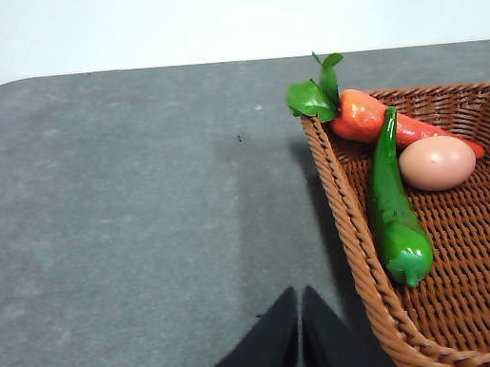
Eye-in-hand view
Query: For the shortest reach from an image edge to the red-orange carrot at column 360, row 122, should the arm enter from the right or left edge?
Result: Right
Query: If this photo were rotated 90 degrees counterclockwise, would the red-orange carrot at column 360, row 122 be above or below the pinkish-tan egg at column 438, row 163?
Result: Below
Query: Suppose the image is rotated 180 degrees. Which of the green pepper at column 403, row 246 or the red-orange carrot at column 360, row 122 would end up nearer the bottom edge?
Result: The red-orange carrot
